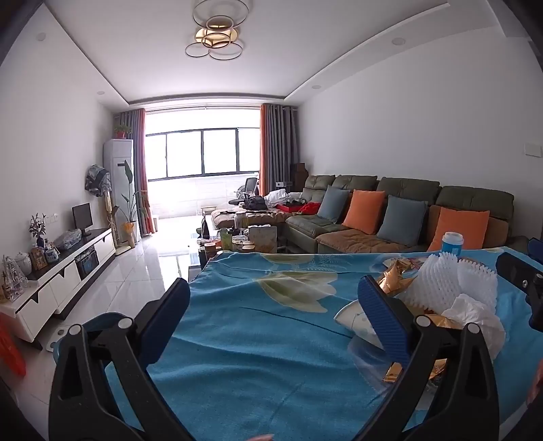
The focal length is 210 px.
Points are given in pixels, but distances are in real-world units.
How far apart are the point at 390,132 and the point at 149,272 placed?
9.098ft

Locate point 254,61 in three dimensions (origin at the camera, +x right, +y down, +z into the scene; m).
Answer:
(-0.238, -1.842, 1.939)

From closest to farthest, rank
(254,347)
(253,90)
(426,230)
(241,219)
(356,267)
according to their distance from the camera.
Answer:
1. (254,347)
2. (356,267)
3. (426,230)
4. (241,219)
5. (253,90)

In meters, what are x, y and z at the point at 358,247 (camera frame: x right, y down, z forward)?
(0.568, 0.196, 1.316)

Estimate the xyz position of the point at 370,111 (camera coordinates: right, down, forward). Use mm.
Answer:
(1070, -1198, 1934)

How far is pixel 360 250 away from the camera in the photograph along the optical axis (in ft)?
4.182

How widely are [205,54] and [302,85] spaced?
58.59 inches

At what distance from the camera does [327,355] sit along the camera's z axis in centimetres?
18.5

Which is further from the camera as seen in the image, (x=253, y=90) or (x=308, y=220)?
(x=253, y=90)

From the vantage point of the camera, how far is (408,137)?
1.526m

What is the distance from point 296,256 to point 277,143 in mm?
3254

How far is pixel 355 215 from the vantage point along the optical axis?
5.832ft

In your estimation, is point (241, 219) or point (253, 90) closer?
point (241, 219)

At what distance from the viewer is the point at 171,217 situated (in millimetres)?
4097

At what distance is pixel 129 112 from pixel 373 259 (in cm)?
374.9

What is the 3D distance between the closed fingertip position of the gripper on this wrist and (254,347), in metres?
0.134

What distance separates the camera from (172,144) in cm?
391.4

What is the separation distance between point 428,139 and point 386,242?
3.228 ft

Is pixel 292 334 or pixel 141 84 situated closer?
pixel 292 334

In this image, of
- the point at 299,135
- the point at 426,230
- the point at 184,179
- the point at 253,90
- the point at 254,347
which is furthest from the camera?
the point at 184,179

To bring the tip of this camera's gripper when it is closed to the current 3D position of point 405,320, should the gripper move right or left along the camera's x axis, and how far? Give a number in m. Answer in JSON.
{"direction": "right", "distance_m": 0.050}

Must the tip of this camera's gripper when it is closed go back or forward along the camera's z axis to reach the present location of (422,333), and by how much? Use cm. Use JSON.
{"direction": "back", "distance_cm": 8.1}

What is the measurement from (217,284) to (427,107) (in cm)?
200.0

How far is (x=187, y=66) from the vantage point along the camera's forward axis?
5.897ft

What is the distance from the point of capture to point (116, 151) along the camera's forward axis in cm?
222.8

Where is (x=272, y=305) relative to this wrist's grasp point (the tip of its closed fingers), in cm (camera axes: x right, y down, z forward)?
(-0.3, 9.1, 15.4)

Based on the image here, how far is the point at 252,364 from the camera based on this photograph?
17.6 cm
